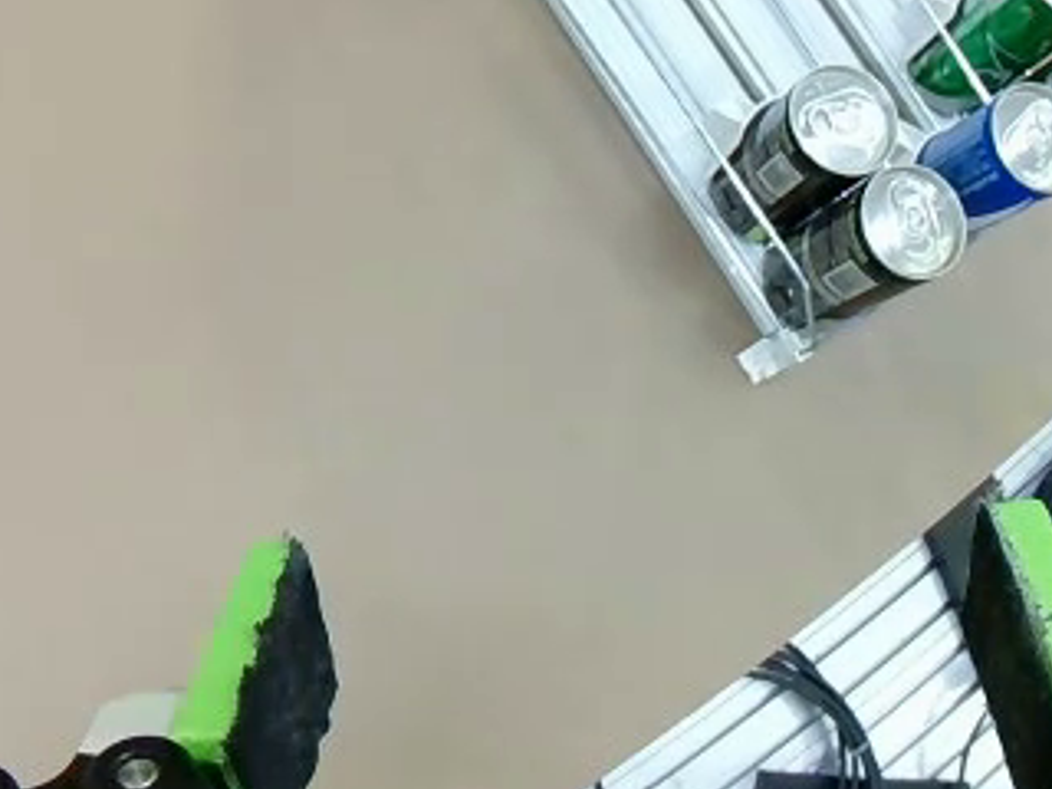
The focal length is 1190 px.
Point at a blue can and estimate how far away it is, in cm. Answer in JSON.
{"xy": [1010, 156], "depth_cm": 49.8}
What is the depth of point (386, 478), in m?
0.55
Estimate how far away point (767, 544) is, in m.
0.58
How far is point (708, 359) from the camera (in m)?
0.59
